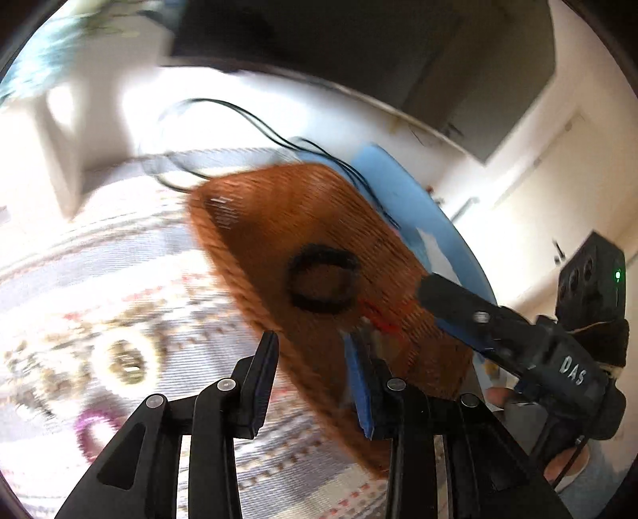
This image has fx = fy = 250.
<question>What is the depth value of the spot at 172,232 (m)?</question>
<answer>0.222 metres</answer>
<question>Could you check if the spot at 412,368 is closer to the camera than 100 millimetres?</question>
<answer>no</answer>
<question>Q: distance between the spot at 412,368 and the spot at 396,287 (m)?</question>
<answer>0.093 metres</answer>
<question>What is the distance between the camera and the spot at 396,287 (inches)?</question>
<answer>10.5 inches</answer>
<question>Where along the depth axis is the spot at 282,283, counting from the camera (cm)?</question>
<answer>23.3 centimetres</answer>
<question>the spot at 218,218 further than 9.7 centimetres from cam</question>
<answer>yes</answer>
